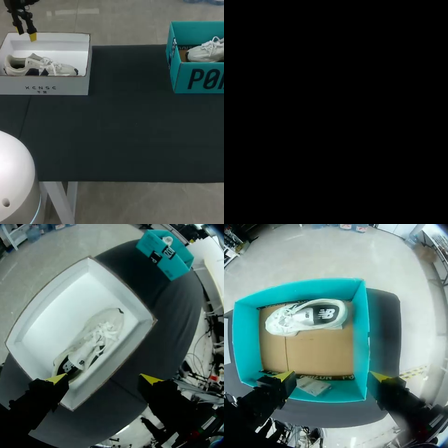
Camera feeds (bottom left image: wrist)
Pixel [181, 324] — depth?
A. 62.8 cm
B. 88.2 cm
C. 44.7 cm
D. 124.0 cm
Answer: C
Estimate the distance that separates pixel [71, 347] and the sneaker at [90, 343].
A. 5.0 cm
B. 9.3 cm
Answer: A
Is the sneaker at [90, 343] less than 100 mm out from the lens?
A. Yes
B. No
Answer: B
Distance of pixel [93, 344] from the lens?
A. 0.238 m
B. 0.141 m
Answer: A
